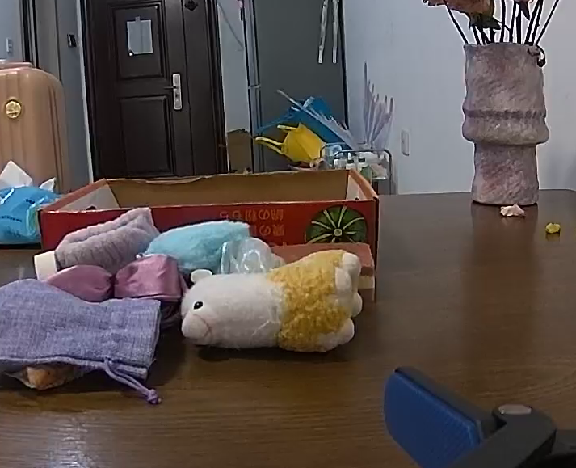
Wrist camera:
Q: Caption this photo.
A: A white and yellow plush animal lies on a wooden table among small soft items, in front of an open red box.
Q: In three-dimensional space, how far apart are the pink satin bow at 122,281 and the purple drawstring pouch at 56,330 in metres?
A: 0.087 m
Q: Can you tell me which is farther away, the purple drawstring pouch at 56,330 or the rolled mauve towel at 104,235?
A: The rolled mauve towel is further.
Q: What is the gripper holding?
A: nothing
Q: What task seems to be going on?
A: The gripper may be about to pick up or sort the small items on the table.
